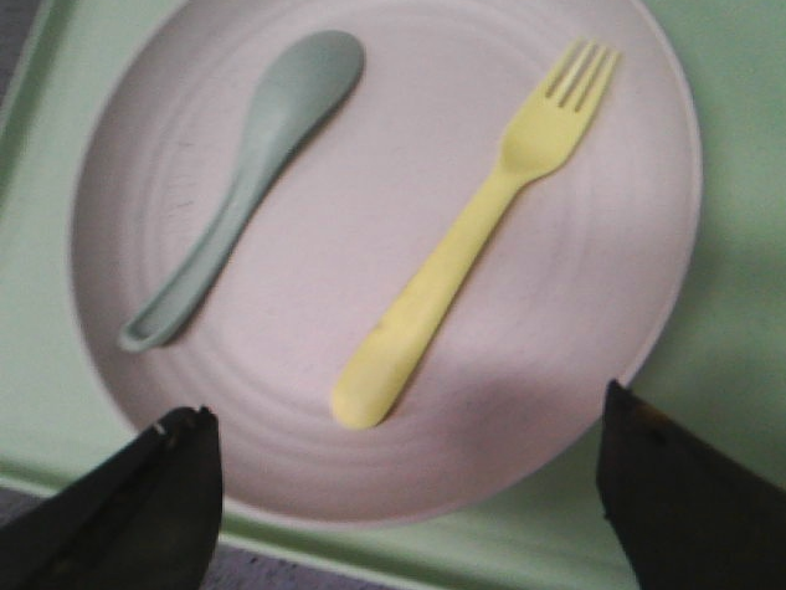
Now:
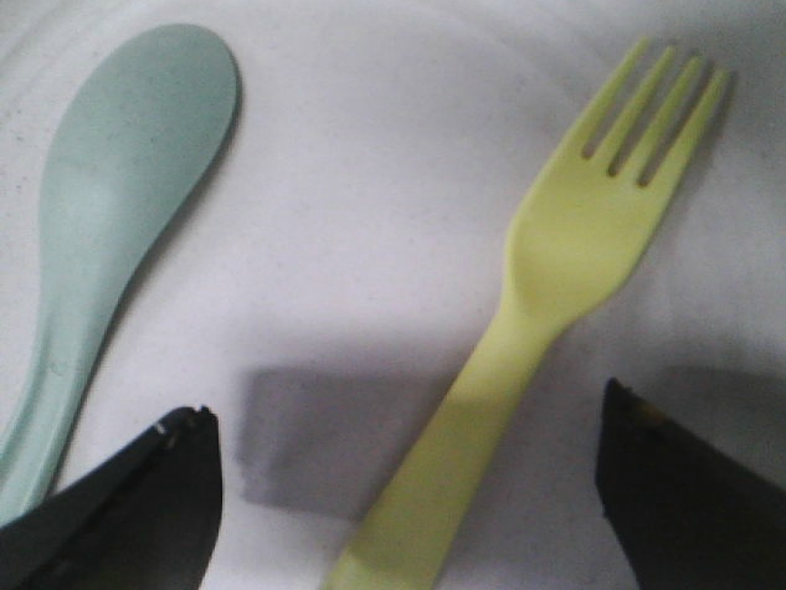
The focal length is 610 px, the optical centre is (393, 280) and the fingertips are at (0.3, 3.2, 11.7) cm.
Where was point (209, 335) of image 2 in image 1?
[326, 192]
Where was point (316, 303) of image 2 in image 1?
[389, 173]
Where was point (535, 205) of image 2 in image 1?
[516, 116]
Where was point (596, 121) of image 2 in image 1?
[553, 78]
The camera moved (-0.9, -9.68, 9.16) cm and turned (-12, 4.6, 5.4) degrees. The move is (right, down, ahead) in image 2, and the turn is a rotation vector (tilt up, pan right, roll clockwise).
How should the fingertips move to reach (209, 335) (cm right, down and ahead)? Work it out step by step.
Same point in image 1: (326, 192)
Lens distortion: small
With the camera's turn undone = (326, 192) rotated by (12, -4.6, -5.4) degrees = (256, 63)
Shift in y = 63 - 335 = -272 px
Pixels from centre = 63 - 280 = -217 px
Depth = (focal length * move down - pixels from centre * move ahead) / shift = (610 * (-9.68) - (-217) * 9.16) / (-272) = (-5904.8 - (-1987.72)) / (-272) = -3917.08 / (-272) = 14.4 cm
Right of the camera = (x - centre x) * depth / focal length = (209 - 393) * 14.4 / 610 = -4.3 cm
Down from the camera = (y - centre y) * depth / focal length = (335 - 280) * 14.4 / 610 = 1.3 cm
From the fingertips = (right, down, depth) - fingertips = (-4.3, 1.3, 14.4) - (0.3, 3.2, 11.7) = (-4.6, -1.9, 2.7) cm
Between the fingers? no
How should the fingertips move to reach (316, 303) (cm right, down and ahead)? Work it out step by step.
Same point in image 1: (389, 173)
Lens distortion: small
With the camera's turn undone = (389, 173) rotated by (12, -4.6, -5.4) degrees = (321, 37)
Shift in y = 37 - 303 = -266 px
Pixels from centre = 37 - 280 = -243 px
Depth = (focal length * move down - pixels from centre * move ahead) / shift = (610 * (-9.68) - (-243) * 9.16) / (-266) = (-5904.8 - (-2225.88)) / (-266) = -3678.92 / (-266) = 13.8 cm
Right of the camera = (x - centre x) * depth / focal length = (316 - 393) * 13.8 / 610 = -1.7 cm
Down from the camera = (y - centre y) * depth / focal length = (303 - 280) * 13.8 / 610 = 0.5 cm
From the fingertips = (right, down, depth) - fingertips = (-1.7, 0.5, 13.8) - (0.3, 3.2, 11.7) = (-2.0, -2.7, 2.1) cm
Between the fingers? no
